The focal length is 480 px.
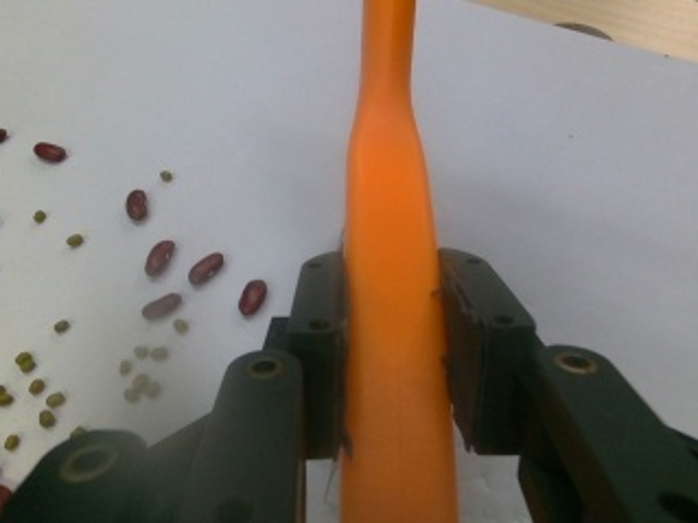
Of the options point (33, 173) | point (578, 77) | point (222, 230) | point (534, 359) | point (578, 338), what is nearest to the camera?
point (534, 359)

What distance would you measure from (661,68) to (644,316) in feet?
0.492

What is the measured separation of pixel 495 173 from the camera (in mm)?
212

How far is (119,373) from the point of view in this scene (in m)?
0.169

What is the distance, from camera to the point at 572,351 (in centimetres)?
7.2

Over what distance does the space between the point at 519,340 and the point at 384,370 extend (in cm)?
2.3

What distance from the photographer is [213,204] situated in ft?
0.683

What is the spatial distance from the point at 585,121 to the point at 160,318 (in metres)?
0.211

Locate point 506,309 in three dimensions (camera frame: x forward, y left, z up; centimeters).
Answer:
(7.7, -2.6, -0.8)

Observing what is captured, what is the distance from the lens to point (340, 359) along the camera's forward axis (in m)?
0.077

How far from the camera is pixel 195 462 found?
5.2cm

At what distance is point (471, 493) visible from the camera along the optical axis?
0.477 ft

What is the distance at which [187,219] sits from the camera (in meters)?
0.204

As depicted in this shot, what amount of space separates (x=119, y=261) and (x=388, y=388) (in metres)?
0.153

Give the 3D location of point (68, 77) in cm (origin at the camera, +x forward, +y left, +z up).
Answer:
(25.9, 15.4, 10.1)

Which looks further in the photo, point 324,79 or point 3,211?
point 324,79

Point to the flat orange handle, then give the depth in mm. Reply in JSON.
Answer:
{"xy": [388, 318], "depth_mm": 85}

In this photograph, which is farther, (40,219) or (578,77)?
(578,77)
